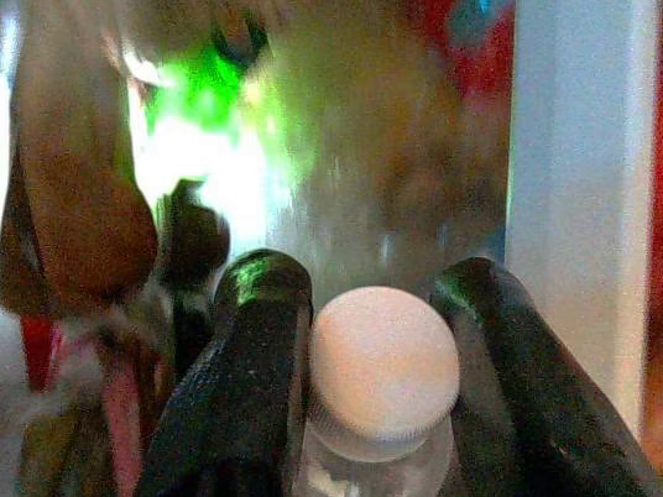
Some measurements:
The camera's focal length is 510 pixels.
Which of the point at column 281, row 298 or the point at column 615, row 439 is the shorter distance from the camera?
It's the point at column 615, row 439.
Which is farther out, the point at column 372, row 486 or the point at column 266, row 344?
The point at column 372, row 486.
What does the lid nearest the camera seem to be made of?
Plastic
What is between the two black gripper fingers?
A clear container with a pale lid is between the two black gripper fingers.
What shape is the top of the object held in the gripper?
Round
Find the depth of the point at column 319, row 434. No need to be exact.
Depth: 0.08 meters.
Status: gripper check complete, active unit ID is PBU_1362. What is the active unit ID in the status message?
The active unit ID is PBU_1362.
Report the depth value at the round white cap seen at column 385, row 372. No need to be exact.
About 0.08 meters.
